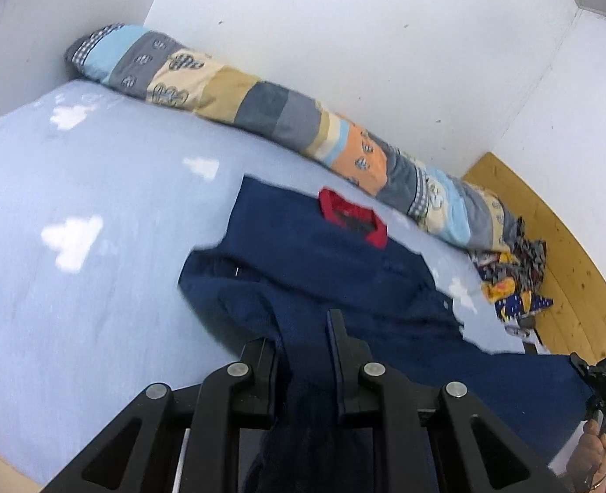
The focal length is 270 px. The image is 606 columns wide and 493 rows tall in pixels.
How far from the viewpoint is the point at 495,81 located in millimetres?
974

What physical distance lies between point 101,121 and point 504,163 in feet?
5.667

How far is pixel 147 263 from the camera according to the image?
0.293 meters

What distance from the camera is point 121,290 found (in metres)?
0.251

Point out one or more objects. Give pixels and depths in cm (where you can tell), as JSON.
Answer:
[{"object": "rolled quilt", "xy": [274, 109], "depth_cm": 62.7}, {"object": "bed sheet", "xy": [99, 188], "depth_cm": 31.9}, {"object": "navy garment", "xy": [309, 259]}, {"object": "wooden headboard", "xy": [568, 268]}, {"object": "white wall", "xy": [362, 48], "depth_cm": 91.7}]

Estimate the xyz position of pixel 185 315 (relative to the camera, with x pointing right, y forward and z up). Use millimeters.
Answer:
(-131, 275, -77)

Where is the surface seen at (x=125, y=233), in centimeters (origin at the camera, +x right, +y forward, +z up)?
(-23.5, 30.1, 1.8)

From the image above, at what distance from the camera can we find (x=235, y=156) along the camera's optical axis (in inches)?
22.50

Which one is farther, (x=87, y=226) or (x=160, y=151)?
(x=160, y=151)

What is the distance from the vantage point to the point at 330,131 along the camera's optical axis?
2.290 feet

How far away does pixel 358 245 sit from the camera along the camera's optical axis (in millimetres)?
479

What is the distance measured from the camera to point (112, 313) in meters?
0.229

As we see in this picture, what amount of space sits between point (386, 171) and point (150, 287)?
708 mm

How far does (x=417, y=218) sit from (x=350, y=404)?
85.5cm

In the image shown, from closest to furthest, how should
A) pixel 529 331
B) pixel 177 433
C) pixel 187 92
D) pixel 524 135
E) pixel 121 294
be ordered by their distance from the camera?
pixel 177 433 < pixel 121 294 < pixel 187 92 < pixel 529 331 < pixel 524 135

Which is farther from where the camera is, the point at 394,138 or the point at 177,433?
the point at 394,138

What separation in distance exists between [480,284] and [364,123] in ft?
2.885

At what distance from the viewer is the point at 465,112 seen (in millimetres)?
1128
